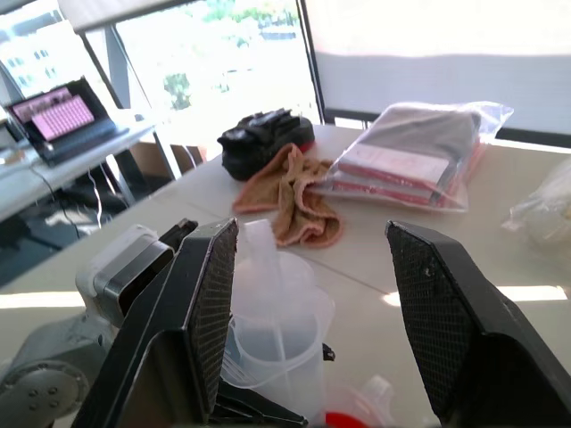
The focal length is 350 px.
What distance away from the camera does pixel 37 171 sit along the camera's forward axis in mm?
1385

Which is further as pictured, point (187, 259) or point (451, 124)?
point (451, 124)

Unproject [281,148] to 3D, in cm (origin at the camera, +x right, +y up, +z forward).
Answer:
(0.2, 13.4, 73.7)

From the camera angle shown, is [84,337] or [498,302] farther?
[84,337]

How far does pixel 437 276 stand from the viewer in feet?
0.232

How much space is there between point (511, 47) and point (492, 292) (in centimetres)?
86.3

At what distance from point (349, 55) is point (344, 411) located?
95.2cm

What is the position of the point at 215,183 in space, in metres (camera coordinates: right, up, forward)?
(-0.145, 0.066, 0.785)

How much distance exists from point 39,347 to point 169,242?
0.135 meters

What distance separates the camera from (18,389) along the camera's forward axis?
0.754 feet

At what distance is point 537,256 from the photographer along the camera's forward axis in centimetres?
41.1

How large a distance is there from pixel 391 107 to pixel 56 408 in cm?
70.1

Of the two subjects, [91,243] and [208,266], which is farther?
[91,243]

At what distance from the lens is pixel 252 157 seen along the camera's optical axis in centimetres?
72.2

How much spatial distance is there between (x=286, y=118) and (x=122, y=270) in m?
0.655

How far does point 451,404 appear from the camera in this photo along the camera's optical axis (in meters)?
0.067

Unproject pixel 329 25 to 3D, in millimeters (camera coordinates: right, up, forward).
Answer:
(141, 539, 1008)

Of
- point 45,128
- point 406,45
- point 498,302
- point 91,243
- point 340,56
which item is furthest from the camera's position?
point 45,128

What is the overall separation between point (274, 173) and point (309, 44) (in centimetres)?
58.9

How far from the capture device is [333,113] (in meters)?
1.179

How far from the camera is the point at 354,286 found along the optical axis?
449mm

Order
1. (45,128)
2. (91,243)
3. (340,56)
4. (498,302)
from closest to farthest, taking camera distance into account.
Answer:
1. (498,302)
2. (91,243)
3. (340,56)
4. (45,128)

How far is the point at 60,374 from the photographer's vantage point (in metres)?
0.238
